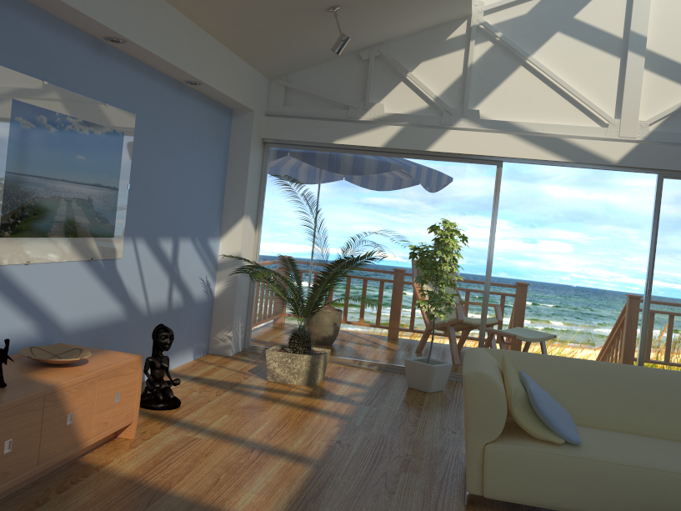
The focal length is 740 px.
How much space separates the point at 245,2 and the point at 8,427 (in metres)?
3.18

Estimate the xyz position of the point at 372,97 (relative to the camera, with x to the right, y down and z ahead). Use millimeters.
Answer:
(290, -1443, 6732)

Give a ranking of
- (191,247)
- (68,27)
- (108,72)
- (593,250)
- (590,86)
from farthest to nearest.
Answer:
(593,250)
(590,86)
(191,247)
(108,72)
(68,27)

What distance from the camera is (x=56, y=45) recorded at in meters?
3.79

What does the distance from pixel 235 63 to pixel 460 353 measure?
319cm

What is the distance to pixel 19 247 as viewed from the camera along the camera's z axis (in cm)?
367

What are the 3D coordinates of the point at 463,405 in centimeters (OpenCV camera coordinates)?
(93, 114, 567)

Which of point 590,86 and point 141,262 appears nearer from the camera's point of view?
point 141,262

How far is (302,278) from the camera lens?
6.91m

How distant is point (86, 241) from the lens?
4.31 meters

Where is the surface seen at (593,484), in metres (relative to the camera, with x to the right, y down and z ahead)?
(1.14, 1.03, 3.40)

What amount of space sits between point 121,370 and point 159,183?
182 centimetres

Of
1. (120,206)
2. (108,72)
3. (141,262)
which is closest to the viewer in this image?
(108,72)

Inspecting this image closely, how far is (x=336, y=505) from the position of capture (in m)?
3.40

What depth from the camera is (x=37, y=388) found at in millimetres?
3096

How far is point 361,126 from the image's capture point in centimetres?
666

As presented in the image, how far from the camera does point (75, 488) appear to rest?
10.7ft

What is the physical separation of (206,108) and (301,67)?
48.0 inches

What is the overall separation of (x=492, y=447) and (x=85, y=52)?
3002 millimetres

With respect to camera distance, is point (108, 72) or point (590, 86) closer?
point (108, 72)

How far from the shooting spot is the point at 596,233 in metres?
12.7

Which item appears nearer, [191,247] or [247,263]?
[191,247]

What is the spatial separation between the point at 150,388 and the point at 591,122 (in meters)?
4.27
